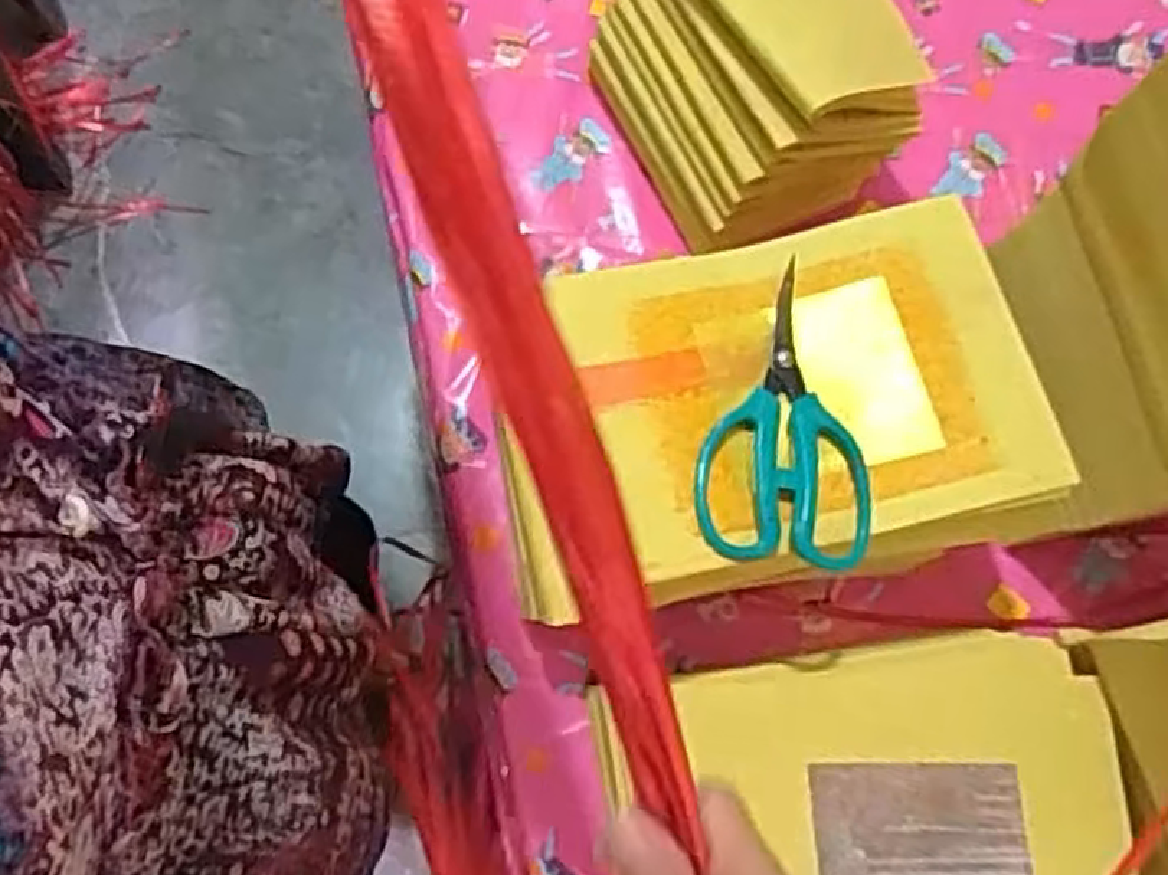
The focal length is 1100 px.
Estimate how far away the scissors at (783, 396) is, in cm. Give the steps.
Edges: (793, 259), (793, 553)
Physical span parallel to the image plane ≈ 14.5 cm
Span in pixels = 553 - 259 = 294 px
Depth = focal length * physical span / span in pixels = 1100 * 14.5 / 294 = 54.3 cm
